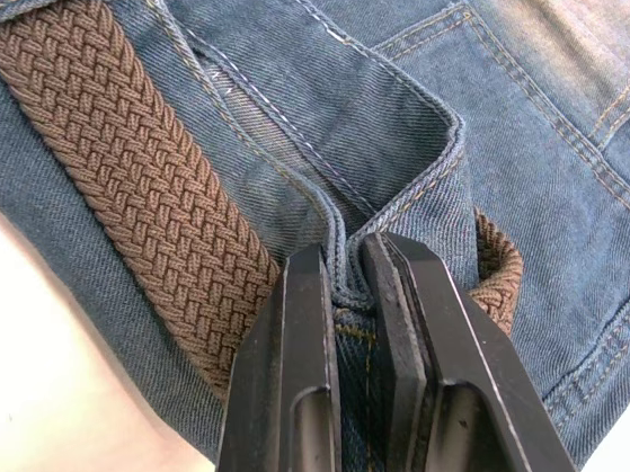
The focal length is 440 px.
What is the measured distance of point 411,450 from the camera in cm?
6.1

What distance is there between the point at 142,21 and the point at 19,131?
4.0 cm

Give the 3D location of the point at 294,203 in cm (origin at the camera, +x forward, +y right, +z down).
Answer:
(10.3, -0.5, -0.8)

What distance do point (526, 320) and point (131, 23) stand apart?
5.08 inches

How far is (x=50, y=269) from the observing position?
0.10 metres

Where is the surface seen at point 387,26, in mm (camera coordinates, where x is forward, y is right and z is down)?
(136, 22, -66)

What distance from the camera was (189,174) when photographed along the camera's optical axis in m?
0.10

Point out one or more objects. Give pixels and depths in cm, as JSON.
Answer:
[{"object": "belt", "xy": [130, 177], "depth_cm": 9.5}, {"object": "waistband", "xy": [411, 188], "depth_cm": 10.0}]

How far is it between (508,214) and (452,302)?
0.07 m

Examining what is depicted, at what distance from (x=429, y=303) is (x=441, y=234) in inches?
1.49

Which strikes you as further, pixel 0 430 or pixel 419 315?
pixel 0 430

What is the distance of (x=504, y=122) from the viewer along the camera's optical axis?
14.1cm

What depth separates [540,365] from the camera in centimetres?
11.4

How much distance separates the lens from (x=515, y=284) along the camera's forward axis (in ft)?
0.32

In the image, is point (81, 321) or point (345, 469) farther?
point (81, 321)

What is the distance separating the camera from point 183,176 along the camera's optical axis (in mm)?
97

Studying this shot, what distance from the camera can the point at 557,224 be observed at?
5.22 inches
